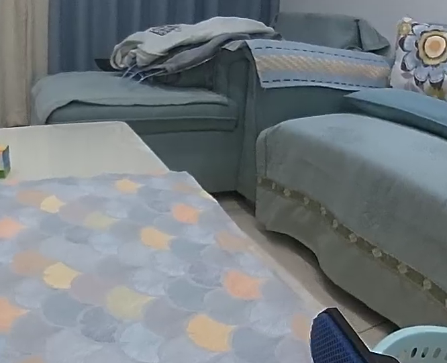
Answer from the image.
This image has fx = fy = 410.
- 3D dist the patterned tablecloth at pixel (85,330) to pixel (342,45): 1985 mm.
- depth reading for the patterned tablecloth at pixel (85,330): 357 mm.
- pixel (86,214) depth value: 588 mm.
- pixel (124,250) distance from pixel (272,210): 940 mm.
